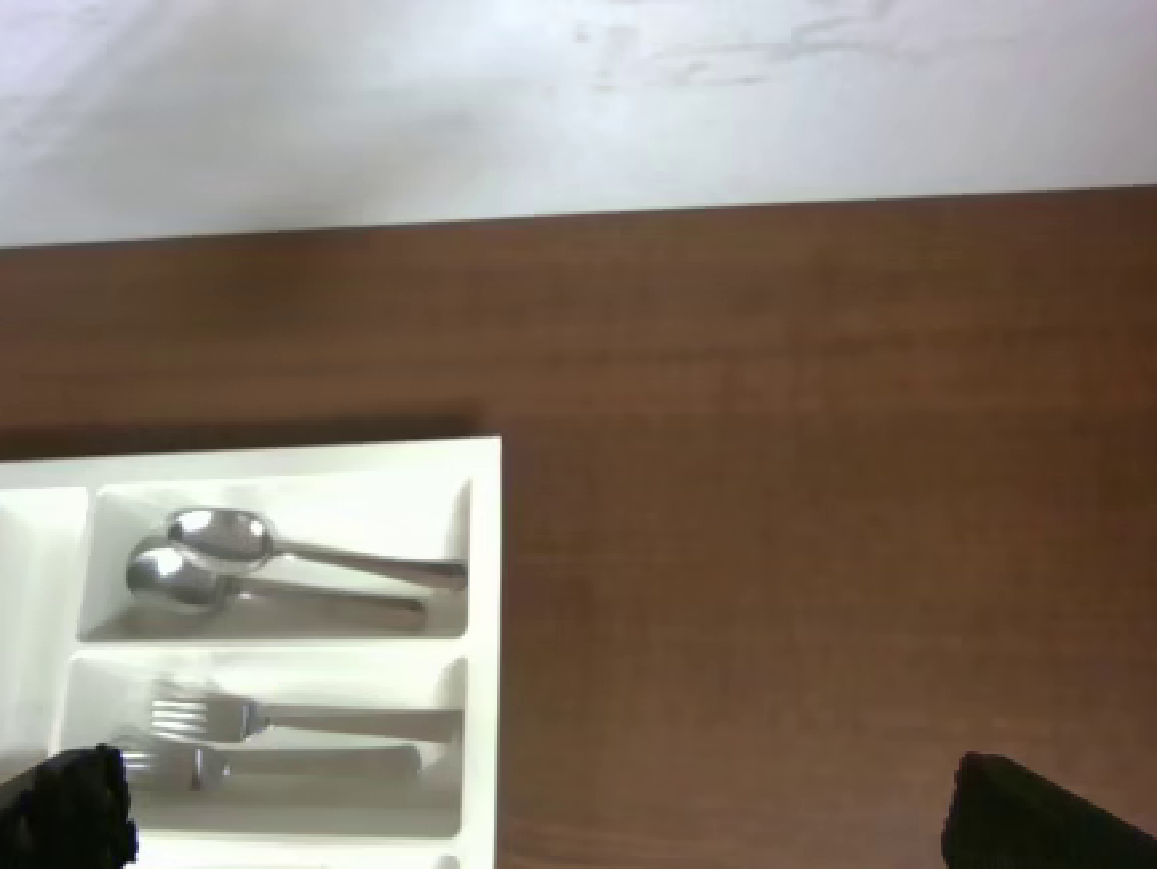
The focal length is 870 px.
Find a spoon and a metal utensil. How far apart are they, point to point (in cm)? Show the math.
Spoon: pixel (169, 584), depth ≈ 53.2 cm
Metal utensil: pixel (175, 766), depth ≈ 52.0 cm
Difference across the image ≈ 10.8 cm
Depth difference = 53.2 - 52.0 = 1.2 cm
Total distance = √(difference across the image² + depth difference²) = √(10.8² + 1.2²) = 10.9 cm
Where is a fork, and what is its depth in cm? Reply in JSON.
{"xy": [199, 717], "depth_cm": 51.9}
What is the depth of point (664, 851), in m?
0.464
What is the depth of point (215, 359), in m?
0.613
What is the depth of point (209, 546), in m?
0.538
